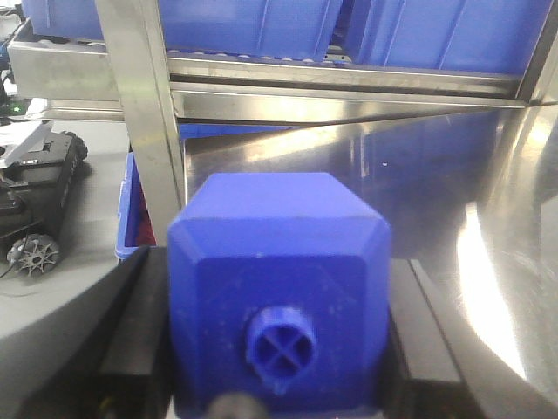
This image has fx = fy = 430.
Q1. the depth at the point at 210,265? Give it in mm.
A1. Around 70 millimetres

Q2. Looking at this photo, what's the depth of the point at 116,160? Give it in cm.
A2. Around 192.3 centimetres

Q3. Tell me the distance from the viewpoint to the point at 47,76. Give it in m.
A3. Around 0.561 metres

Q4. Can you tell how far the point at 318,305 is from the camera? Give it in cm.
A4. Around 7.4 centimetres

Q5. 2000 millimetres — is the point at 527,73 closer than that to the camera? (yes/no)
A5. Yes

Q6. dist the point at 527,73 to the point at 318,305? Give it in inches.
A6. Around 29.6 inches

